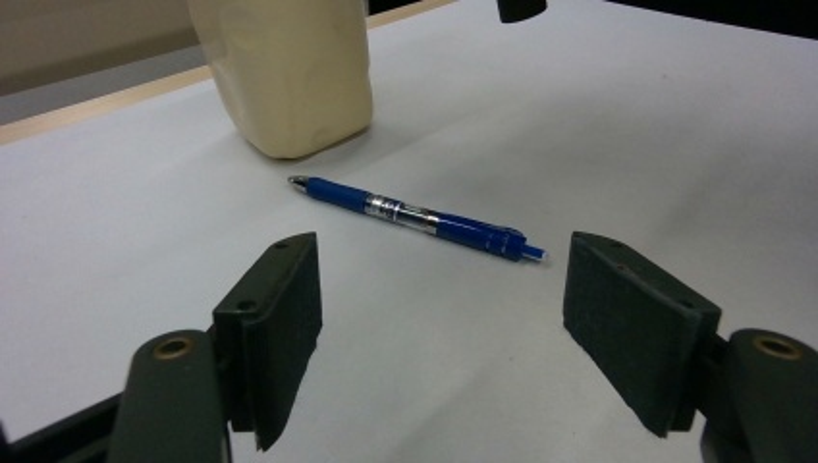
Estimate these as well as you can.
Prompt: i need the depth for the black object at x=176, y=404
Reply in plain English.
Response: Depth: 0.067 meters.

